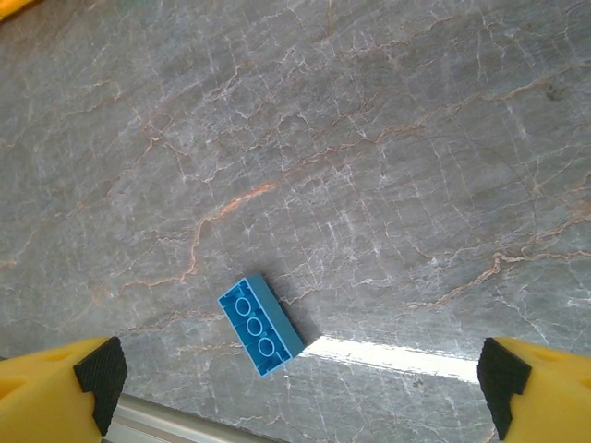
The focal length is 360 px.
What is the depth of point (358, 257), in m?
0.24
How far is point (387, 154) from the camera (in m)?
0.23
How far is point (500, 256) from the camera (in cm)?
20.0
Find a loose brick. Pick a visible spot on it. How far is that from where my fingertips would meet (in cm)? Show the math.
Where the fingertips would meet: at (300, 354), depth ≈ 9.3 cm
Loose brick: at (261, 325), depth ≈ 24.8 cm
Forward = object depth - fingertip depth = 24.8 - 9.3 = 15.5 cm
Right of the fingertips ≈ -2.6 cm
Down from the fingertips ≈ 3.8 cm
Distance = sqrt(forward^2 + right^2 + down^2) = sqrt(15.5^2 + (-2.6)^2 + 3.8^2) = 16.2 cm
